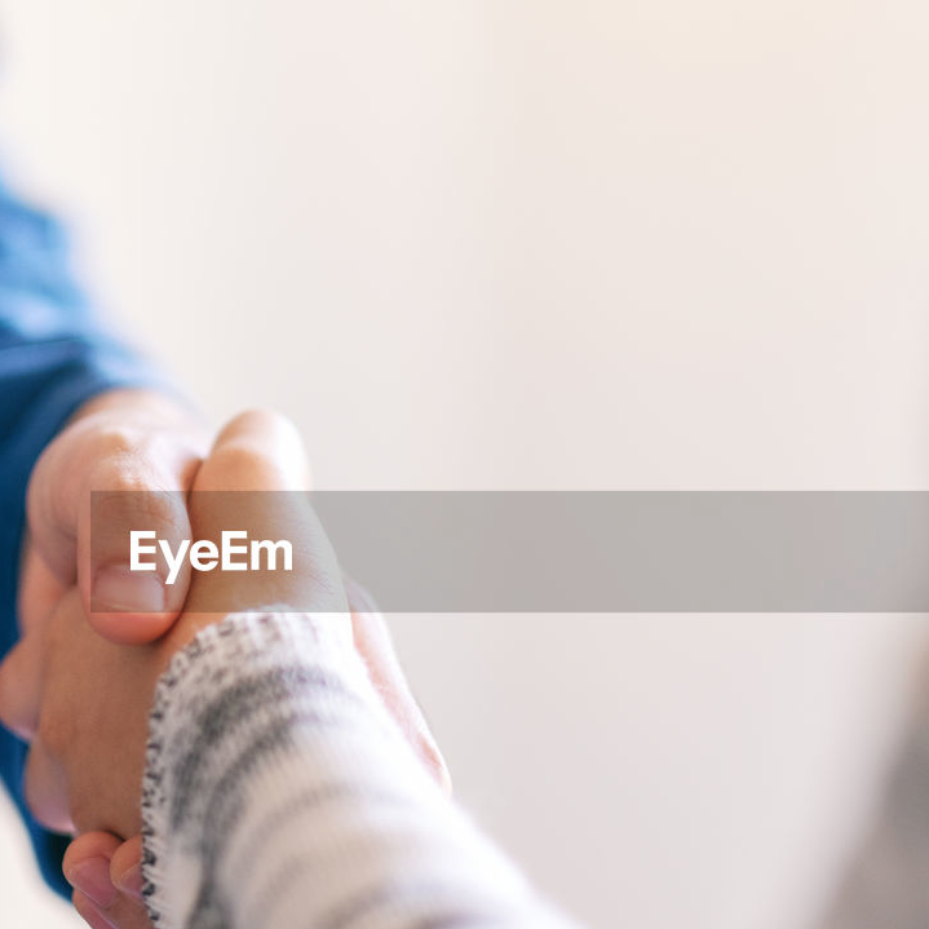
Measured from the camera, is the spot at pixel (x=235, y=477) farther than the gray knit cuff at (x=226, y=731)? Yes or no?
Yes
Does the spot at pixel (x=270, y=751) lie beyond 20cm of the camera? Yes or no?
Yes
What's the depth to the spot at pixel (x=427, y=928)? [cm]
Around 39.4cm
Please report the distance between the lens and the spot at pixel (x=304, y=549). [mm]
Around 581mm
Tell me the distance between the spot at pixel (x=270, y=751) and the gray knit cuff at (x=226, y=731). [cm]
Around 2.0cm
